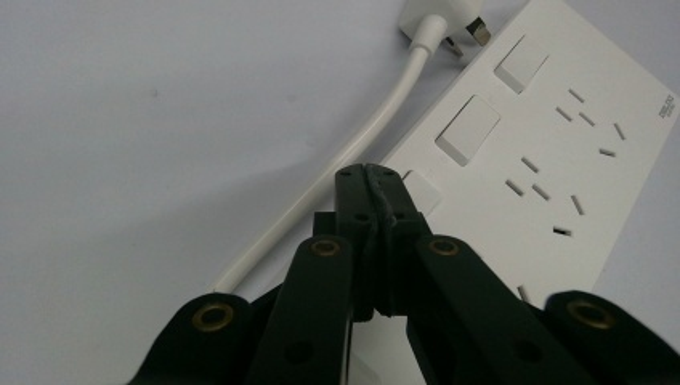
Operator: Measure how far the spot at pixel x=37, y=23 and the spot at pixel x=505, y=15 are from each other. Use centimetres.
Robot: ~21.4 centimetres
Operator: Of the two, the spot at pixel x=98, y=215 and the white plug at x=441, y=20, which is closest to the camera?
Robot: The spot at pixel x=98, y=215
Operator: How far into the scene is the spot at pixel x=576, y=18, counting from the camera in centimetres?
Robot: ~16.1 centimetres
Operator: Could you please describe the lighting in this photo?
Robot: Dim, with soft shadows
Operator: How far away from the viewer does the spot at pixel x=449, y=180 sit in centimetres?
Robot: ~12.1 centimetres
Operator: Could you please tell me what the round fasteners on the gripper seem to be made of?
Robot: Brass-coloured metal
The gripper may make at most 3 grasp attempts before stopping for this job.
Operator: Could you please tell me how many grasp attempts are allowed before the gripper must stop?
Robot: The gripper is allowed at most 3 grasp attempts.
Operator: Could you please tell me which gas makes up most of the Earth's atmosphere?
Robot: Nitrogen
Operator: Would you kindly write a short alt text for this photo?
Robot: A black gripper reaches over a white power strip with its cord and plug lying beside it.
